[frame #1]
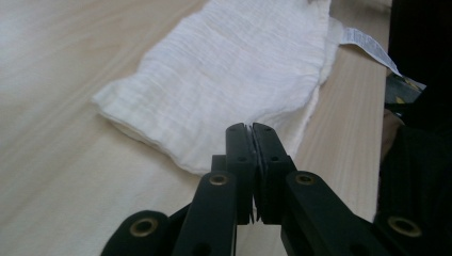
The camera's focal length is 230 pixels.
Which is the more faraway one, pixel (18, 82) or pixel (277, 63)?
pixel (277, 63)
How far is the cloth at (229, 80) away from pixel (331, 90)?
10.7 centimeters
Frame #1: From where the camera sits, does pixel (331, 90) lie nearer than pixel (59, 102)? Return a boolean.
false
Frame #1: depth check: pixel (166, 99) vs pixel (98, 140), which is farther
pixel (166, 99)
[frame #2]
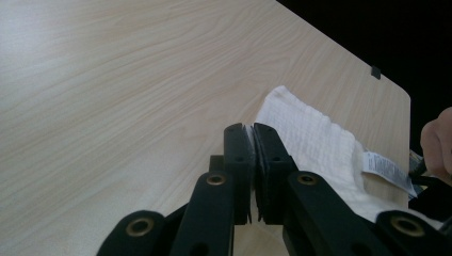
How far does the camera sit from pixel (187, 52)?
30.7 centimeters
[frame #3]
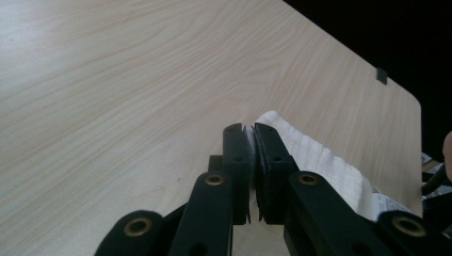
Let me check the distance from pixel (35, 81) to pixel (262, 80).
23.0 centimeters
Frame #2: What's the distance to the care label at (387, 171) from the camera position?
30.3 centimeters
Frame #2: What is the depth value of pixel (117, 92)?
23.2 centimeters
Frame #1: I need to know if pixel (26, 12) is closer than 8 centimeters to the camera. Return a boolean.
false
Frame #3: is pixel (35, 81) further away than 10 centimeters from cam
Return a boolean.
true
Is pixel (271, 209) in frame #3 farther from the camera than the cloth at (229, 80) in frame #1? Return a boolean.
false
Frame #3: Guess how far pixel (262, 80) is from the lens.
29.5 centimeters
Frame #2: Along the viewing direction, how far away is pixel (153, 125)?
22.4 centimeters
